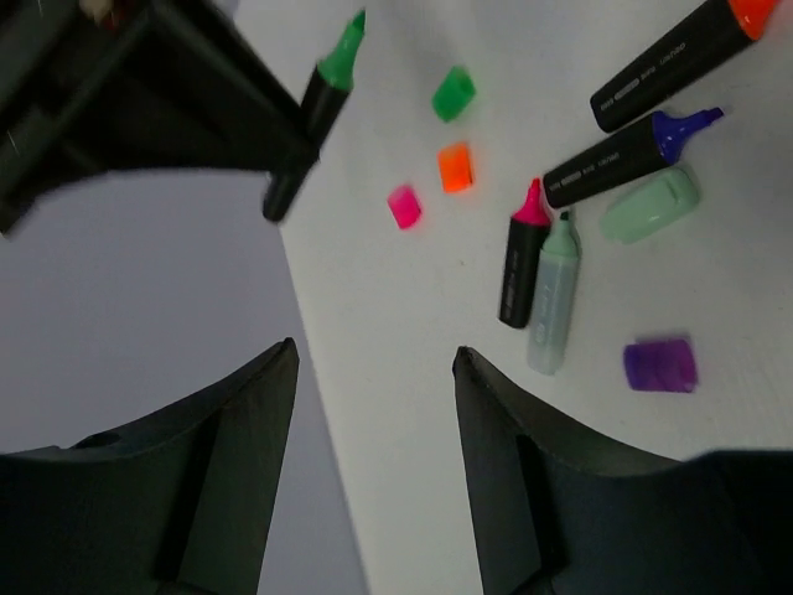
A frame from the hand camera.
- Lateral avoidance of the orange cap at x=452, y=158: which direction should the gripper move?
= left
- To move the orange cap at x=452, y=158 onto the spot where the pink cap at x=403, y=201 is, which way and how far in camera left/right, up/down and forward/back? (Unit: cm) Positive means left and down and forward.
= (+3.6, +2.0, +5.9)
